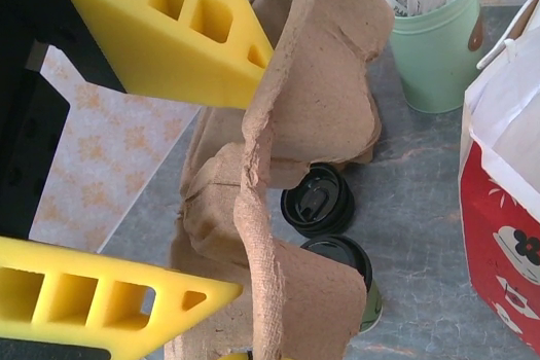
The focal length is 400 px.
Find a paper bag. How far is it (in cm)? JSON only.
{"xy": [527, 144], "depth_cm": 29.5}
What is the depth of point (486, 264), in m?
0.309
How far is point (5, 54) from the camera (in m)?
0.108
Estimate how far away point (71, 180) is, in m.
0.756
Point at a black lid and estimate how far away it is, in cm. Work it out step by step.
Pixel: (339, 249)
Edges: (318, 237), (371, 273)
Size in the image = √((371 − 318)² + (273 − 237)²) = 64 px
Actual size ≈ 6.4 cm
Depth = focal length × actual size / size in the image = 400 × 6.4 / 64 = 40.0 cm
